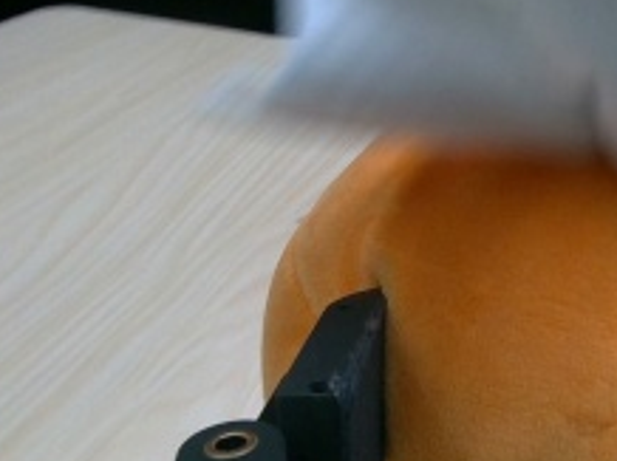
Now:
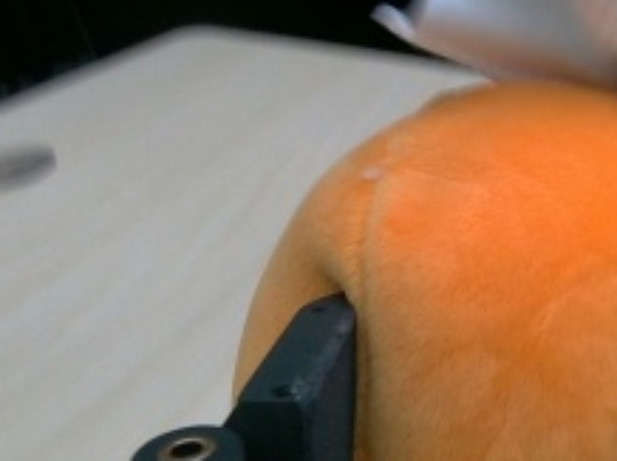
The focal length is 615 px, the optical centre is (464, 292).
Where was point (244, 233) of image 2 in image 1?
[106, 227]
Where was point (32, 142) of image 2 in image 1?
out of view
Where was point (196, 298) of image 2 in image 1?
[46, 301]
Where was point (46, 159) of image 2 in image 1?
out of view
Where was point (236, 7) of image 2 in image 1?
out of view
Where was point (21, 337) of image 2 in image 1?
out of view
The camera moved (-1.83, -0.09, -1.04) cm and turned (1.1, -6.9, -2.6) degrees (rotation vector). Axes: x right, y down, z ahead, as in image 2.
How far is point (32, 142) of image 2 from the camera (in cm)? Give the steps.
In image 1: out of view, so can't triangulate
Estimated depth ≈ 39.5 cm
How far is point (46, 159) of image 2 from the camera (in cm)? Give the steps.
In image 1: out of view, so can't triangulate
Estimated depth ≈ 37.7 cm
